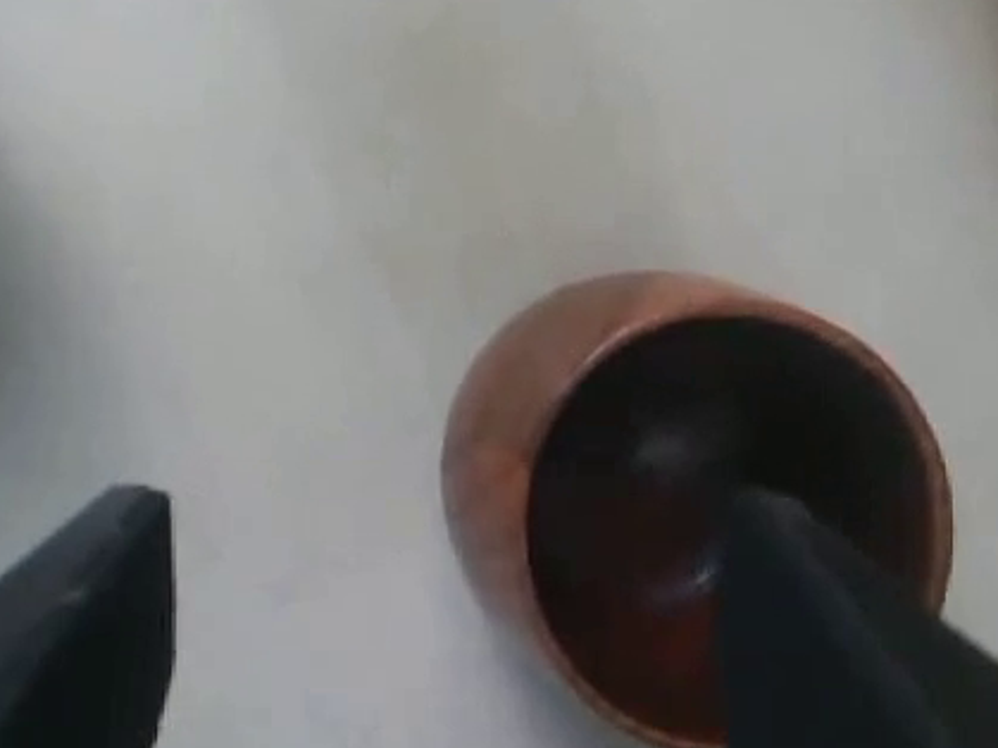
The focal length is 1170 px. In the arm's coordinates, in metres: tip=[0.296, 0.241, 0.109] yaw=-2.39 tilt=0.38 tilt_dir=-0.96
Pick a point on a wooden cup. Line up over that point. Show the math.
Wooden cup: at (639, 396)
Spot straight below the gripper: (409, 424)
Gap right in the picture ~ 0.046 m
Gap up in the picture ~ 0.007 m
Picture right, in the arm's axes = (cos(yaw), sin(yaw)) = (cos(-2.39), sin(-2.39)) = (-0.731, -0.683)
Picture up, in the arm's axes = (-sin(yaw), cos(yaw)) = (0.683, -0.731)
Move = gap right * picture right + gap up * picture up = 0.046 * (-0.731, -0.683) + 0.007 * (0.683, -0.731) = (-0.029, -0.037) m
Target = tip + move = (0.296, 0.241) + (-0.029, -0.037) = (0.267, 0.204) m
Distance to move = sqrt((-0.029)**2 + (-0.037)**2) = 0.047 m
Lined up to begin with (within 0.02 m)? 0.047 >= 0.02, so no
